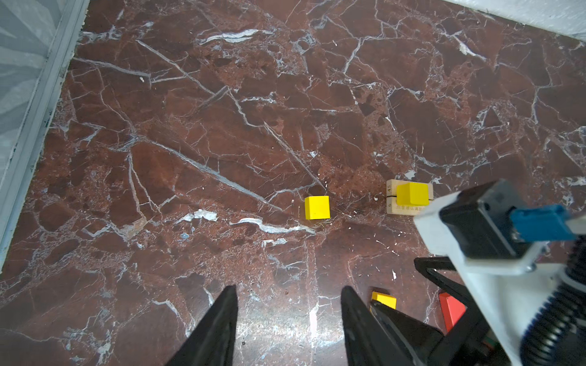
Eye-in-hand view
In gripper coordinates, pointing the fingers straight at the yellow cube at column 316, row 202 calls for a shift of 3.8 centimeters right and 6.7 centimeters down.
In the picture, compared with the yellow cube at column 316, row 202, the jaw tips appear lower.
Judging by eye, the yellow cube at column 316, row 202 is 29.2 centimeters from the camera.
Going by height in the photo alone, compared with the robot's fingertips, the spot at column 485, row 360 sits lower.
